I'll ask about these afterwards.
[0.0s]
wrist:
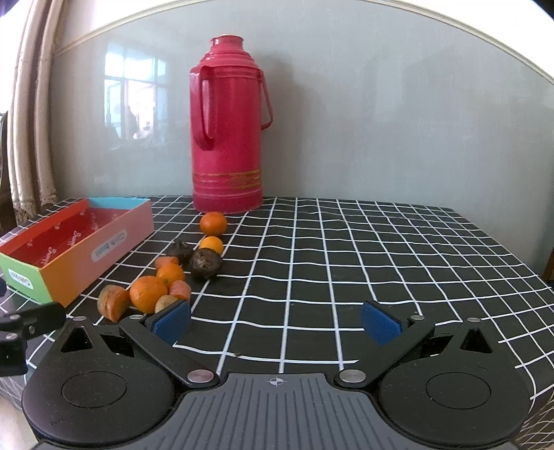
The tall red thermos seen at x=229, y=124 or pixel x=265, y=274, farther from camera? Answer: The tall red thermos seen at x=229, y=124, it's more distant.
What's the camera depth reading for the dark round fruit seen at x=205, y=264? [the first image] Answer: It's 28.3 cm away.
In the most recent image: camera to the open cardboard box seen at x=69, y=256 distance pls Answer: Depth: 22.3 cm.
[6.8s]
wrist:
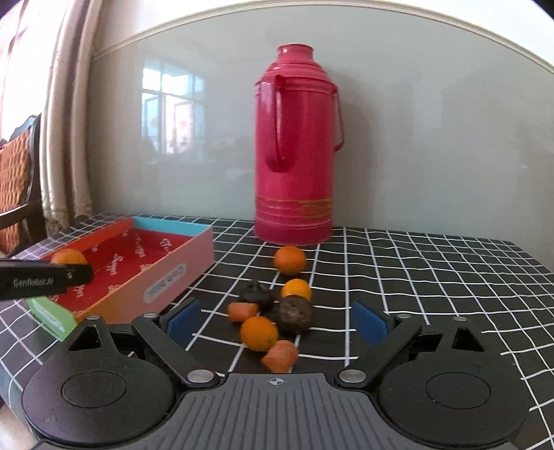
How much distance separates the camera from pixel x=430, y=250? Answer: Maybe 42.3 cm.
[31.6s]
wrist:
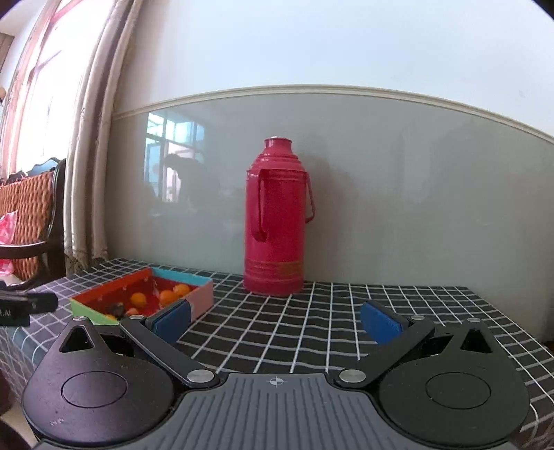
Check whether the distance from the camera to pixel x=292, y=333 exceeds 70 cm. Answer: no
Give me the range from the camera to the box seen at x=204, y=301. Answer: Roughly 47.5 cm.
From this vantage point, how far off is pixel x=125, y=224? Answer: 83.5 cm.
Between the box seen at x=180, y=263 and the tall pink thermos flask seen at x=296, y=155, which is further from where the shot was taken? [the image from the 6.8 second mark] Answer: The tall pink thermos flask is farther.
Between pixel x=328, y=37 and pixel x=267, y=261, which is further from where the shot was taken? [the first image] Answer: That would be pixel x=328, y=37.
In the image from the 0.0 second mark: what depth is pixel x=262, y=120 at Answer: Around 52.6 cm.
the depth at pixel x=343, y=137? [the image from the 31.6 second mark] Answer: Roughly 65.3 cm.
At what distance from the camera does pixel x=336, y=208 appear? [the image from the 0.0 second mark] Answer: Approximately 52.8 cm.
